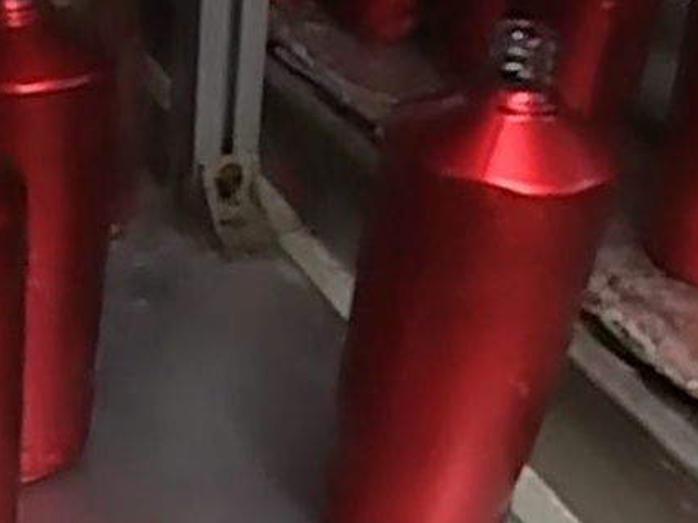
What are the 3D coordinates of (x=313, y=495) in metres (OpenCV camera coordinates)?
(-0.015, 0.097, 0.513)

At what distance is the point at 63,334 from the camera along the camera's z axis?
1.685 feet

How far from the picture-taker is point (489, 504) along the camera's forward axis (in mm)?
496

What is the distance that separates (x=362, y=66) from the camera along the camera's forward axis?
3.180ft

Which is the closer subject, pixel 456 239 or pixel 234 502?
pixel 456 239

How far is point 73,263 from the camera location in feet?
1.658

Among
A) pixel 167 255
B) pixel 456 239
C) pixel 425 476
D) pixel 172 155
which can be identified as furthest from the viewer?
pixel 172 155

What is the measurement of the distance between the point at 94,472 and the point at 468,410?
182mm

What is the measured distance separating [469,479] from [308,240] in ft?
1.113

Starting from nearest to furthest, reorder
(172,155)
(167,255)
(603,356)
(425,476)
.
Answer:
1. (425,476)
2. (603,356)
3. (167,255)
4. (172,155)

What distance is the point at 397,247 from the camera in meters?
0.455

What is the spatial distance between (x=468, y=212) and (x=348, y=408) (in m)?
0.118

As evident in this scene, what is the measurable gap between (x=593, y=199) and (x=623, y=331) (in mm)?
203

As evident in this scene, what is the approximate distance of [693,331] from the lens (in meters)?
0.643

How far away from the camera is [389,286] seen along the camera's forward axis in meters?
0.462

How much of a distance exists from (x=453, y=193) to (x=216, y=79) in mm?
368

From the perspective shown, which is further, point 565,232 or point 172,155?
point 172,155

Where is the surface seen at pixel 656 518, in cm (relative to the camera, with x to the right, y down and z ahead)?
(13.4, 11.3, 55.4)

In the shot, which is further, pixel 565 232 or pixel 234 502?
pixel 234 502

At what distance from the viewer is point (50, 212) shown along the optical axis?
0.471 m

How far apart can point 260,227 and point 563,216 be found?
330 mm

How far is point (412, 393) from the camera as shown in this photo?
464 millimetres

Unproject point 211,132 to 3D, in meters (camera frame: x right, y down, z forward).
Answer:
(-0.084, -0.079, 0.751)
